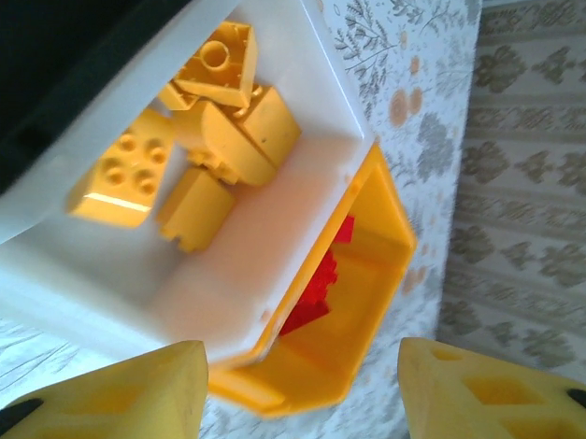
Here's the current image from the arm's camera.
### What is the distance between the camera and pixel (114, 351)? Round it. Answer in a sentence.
The camera sees pixel (114, 351) at a depth of 7 inches.

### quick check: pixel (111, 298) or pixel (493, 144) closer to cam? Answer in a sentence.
Out of pixel (111, 298) and pixel (493, 144), closest to the camera is pixel (111, 298).

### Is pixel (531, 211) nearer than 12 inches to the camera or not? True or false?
False.

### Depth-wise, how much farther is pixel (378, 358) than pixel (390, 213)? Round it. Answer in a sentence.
Along the optical axis, pixel (378, 358) is offset behind pixel (390, 213) by 8 inches.

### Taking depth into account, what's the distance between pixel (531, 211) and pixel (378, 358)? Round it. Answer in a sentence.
The estimated distance from pixel (378, 358) to pixel (531, 211) is 13 inches.

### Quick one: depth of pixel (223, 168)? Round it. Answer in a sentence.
The distance between the camera and pixel (223, 168) comes out to 8 inches.

